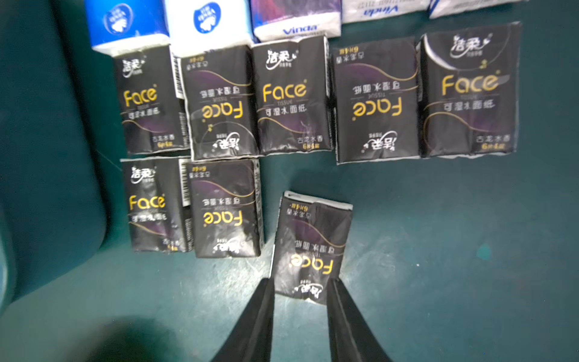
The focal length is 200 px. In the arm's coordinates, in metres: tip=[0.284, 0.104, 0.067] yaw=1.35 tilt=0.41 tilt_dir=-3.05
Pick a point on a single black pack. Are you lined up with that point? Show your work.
Single black pack: at (310, 247)
Where the gripper would land: (300, 258)
Error right in the picture ≈ 0.006 m
Error up in the picture ≈ 0.006 m
Picture right, in the arm's axes = (cos(yaw), sin(yaw)) = (cos(1.35), sin(1.35)) = (0.219, 0.976)
Picture up, in the arm's axes = (-sin(yaw), cos(yaw)) = (-0.976, 0.219)
Move = error right × picture right + error up × picture up = 0.006 × (0.219, 0.976) + 0.006 × (-0.976, 0.219) = (-0.005, 0.007) m
Goal = tip + move = (0.284, 0.104) + (-0.005, 0.007) = (0.279, 0.111) m
Distance to move = √((-0.005)² + 0.007²) = 0.009 m
Lined up (within 0.02 m)? 0.009 < 0.02, so yes
